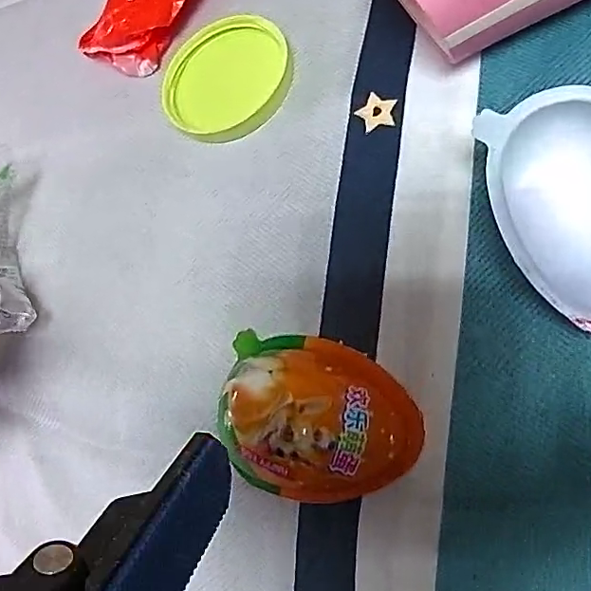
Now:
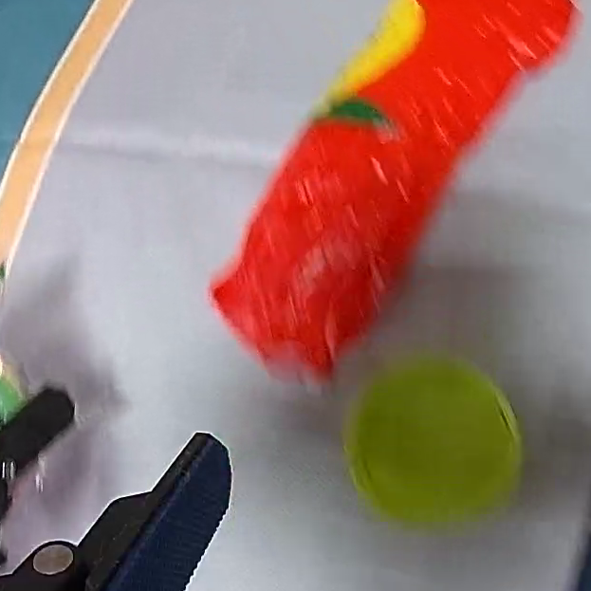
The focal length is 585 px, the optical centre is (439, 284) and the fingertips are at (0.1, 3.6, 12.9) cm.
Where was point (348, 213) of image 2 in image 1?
out of view
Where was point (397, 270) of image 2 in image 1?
out of view
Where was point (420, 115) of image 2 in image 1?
out of view
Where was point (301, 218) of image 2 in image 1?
out of view
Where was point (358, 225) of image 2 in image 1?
out of view
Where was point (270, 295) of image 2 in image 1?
[116, 14]
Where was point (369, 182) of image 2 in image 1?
out of view
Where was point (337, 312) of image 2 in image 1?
[159, 6]
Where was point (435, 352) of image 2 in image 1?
[228, 17]
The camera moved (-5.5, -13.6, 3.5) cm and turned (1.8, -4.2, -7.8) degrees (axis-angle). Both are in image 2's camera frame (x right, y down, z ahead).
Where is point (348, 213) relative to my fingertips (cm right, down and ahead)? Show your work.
In image 1: out of view, so can't triangulate
Estimated depth ≈ 19.2 cm
Right of the camera = (x − centre x) × depth ÷ focal length = (348 − 439) × 19.2 ÷ 585 = -3.0 cm
Down from the camera = (y − centre y) × depth ÷ focal length = (213 − 284) × 19.2 ÷ 585 = -2.3 cm
From the fingertips = (right, down, depth) − fingertips = (-3.0, -2.3, 19.2) − (0.1, 3.6, 12.9) = (-3.1, -5.9, 6.3) cm
Would the fingertips close on that exact spot? no
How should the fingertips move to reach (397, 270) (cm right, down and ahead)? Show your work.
In image 1: out of view, so can't triangulate
Estimated depth ≈ 19.2 cm
Right of the camera = (x − centre x) × depth ÷ focal length = (397 − 439) × 19.2 ÷ 585 = -1.4 cm
Down from the camera = (y − centre y) × depth ÷ focal length = (270 − 284) × 19.2 ÷ 585 = -0.5 cm
From the fingertips = (right, down, depth) − fingertips = (-1.4, -0.5, 19.2) − (0.1, 3.6, 12.9) = (-1.5, -4.1, 6.3) cm
Would the fingertips close on that exact spot? no
